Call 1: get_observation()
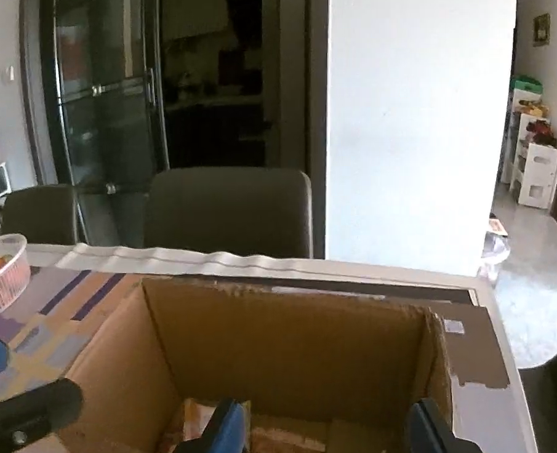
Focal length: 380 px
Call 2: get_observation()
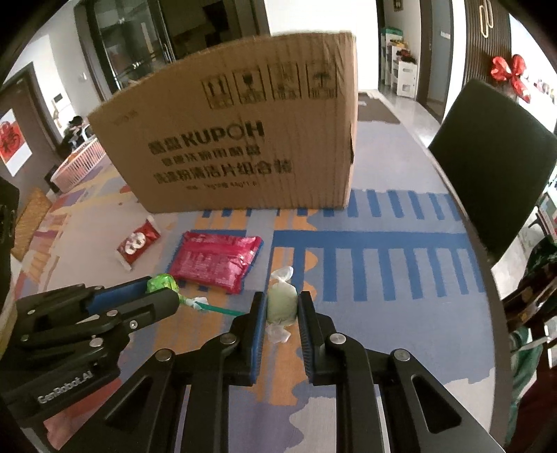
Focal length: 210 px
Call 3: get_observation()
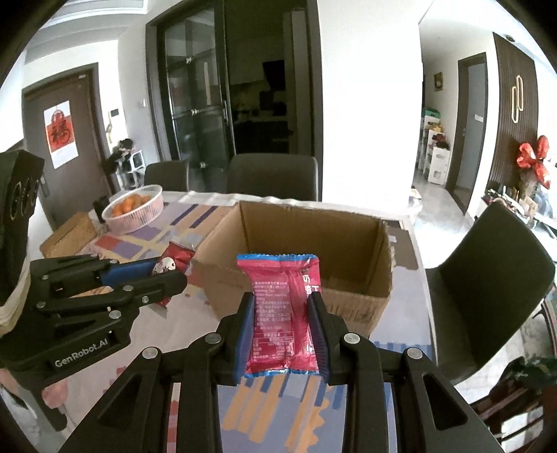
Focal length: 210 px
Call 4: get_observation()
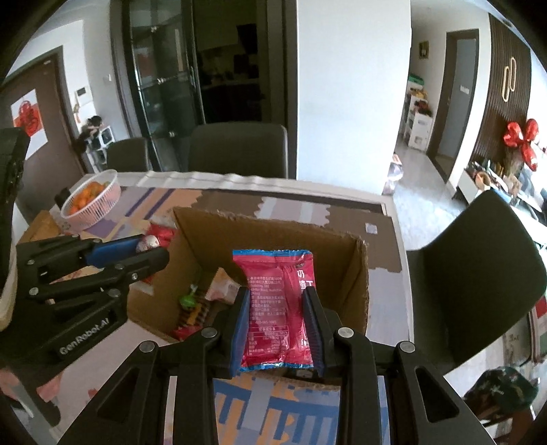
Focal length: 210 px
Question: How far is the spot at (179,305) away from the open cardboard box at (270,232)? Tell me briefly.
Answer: That's roughly 7.2 in.

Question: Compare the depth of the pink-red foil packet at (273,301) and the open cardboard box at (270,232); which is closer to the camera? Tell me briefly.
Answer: Going with the pink-red foil packet.

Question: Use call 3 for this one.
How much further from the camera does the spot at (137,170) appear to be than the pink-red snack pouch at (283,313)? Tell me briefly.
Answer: by 65.3 in

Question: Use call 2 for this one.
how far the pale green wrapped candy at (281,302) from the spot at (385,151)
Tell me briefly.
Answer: 9.5 in

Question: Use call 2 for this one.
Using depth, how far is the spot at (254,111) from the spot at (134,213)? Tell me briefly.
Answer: roughly 8.9 in

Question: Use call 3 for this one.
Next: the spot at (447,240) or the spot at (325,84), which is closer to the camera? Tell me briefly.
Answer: The spot at (325,84) sits closer.

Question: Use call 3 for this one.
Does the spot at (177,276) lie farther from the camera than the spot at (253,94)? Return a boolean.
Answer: false

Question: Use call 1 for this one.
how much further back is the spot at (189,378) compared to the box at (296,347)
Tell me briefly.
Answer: Something like 2.1 in.

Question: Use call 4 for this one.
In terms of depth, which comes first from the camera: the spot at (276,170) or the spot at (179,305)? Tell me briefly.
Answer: Pretty sure it's the spot at (179,305).

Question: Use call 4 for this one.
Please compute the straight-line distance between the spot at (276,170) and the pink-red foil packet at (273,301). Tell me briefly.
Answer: It's about 22.9 in.

